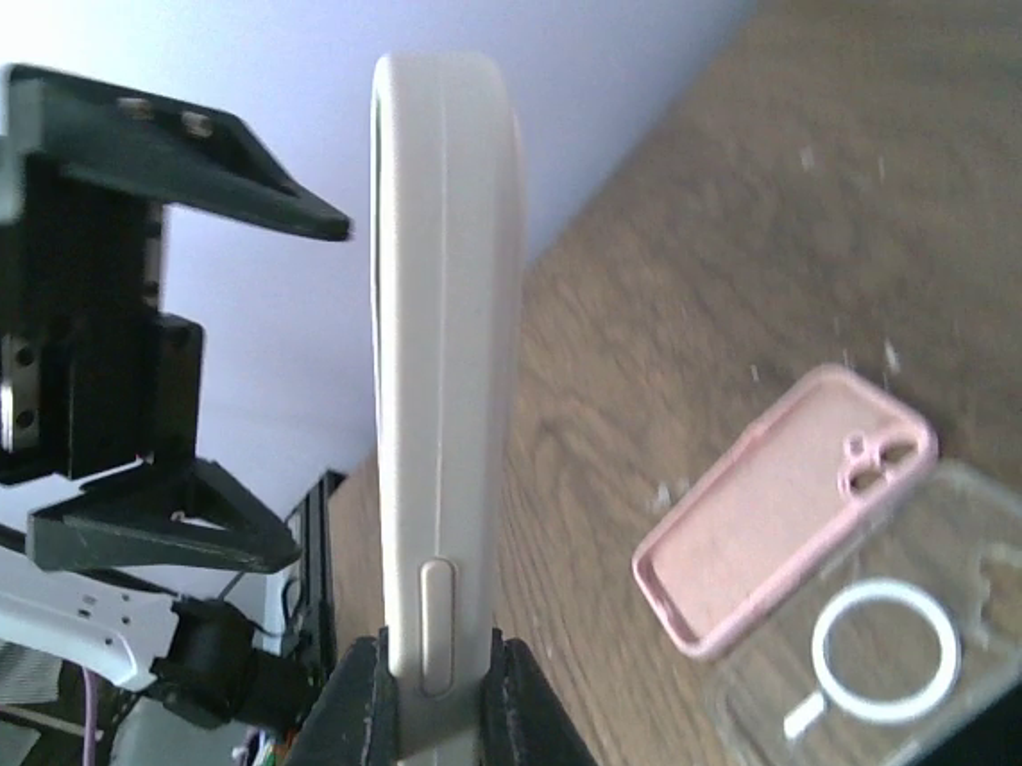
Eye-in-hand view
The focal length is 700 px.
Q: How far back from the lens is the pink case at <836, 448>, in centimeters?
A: around 34 centimeters
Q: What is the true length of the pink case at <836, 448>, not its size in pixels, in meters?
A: around 0.16 meters
